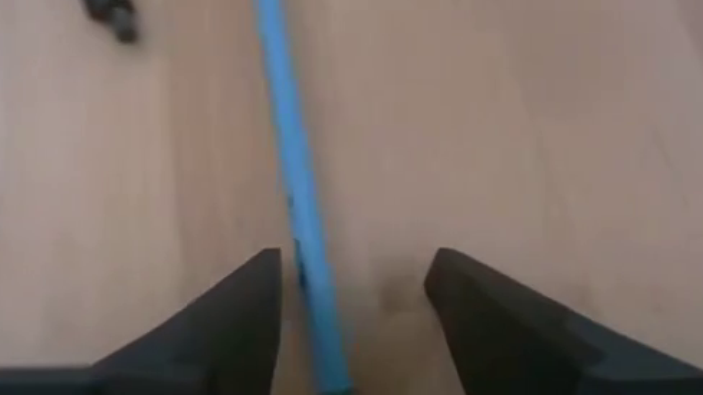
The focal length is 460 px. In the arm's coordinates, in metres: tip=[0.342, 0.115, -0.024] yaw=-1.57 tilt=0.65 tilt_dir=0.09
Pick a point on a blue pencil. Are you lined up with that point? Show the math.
Blue pencil: pixel (292, 184)
Spot straight below the gripper: (369, 279)
Offset right in the image: about -0.017 m
Offset up in the image: about 0.019 m
Image right, in the arm's axes = (cos(yaw), sin(yaw)) = (cos(-1.57), sin(-1.57)) = (0.001, -1.000)
Image up, in the arm's axes = (-sin(yaw), cos(yaw)) = (1.000, 0.001)
Move = offset right * image right + offset up * image up = -0.017 * (0.001, -1.000) + 0.019 * (1.000, 0.001) = (0.019, 0.017) m
Target = tip + move = (0.342, 0.115) + (0.019, 0.017) = (0.361, 0.132) m
Distance to move = sqrt(0.019^2 + 0.017^2) = 0.025 m
Lined up (within 0.02 m)? 0.025 >= 0.02, so no
